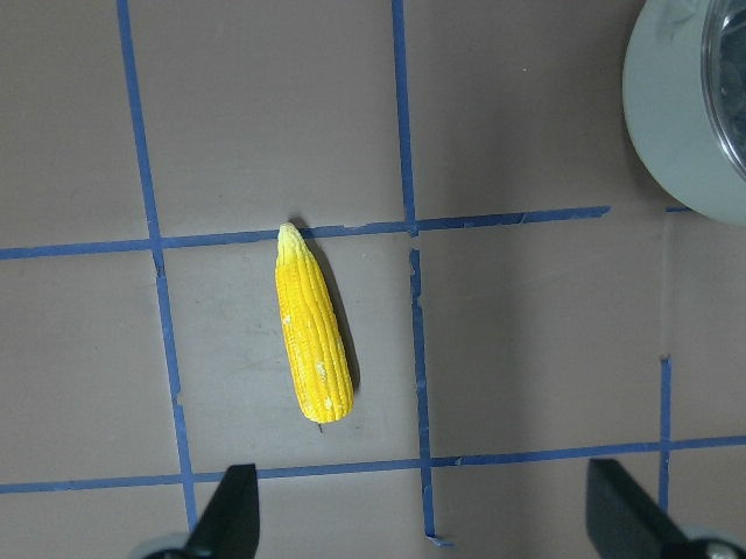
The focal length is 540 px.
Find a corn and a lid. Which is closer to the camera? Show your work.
Corn: at (315, 346), depth ≈ 49.4 cm
Lid: at (724, 40), depth ≈ 36.3 cm
Compare the depths: 36.3 < 49.4
Closer: lid
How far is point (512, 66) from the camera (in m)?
0.478
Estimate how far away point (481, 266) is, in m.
0.509
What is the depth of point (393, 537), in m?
0.558
